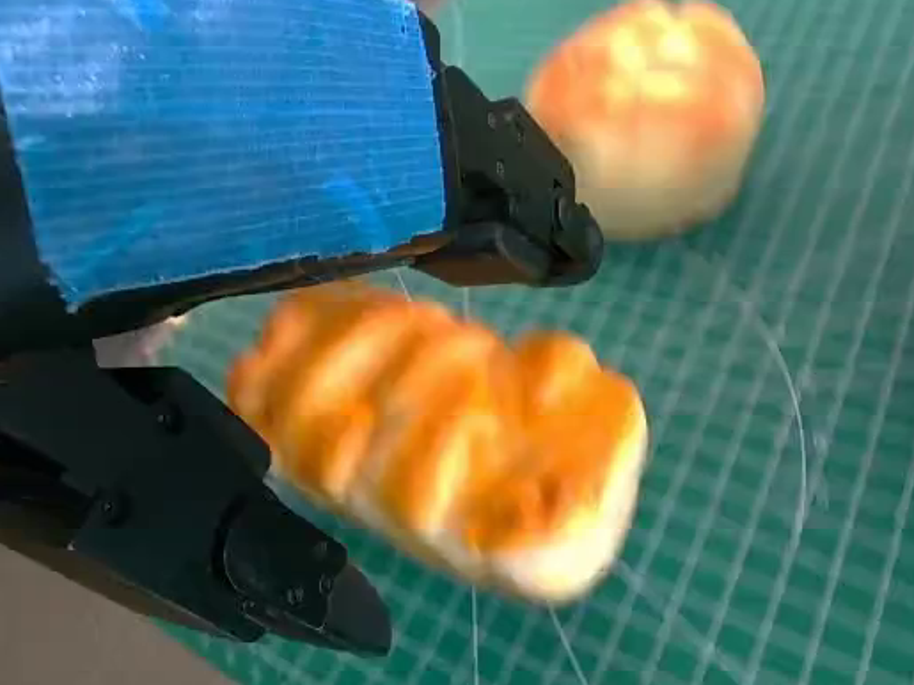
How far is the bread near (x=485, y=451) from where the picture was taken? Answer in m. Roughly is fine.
Around 0.15m.
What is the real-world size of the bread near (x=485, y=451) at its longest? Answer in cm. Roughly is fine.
Around 10cm.
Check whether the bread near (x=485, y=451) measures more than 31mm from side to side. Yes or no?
Yes.
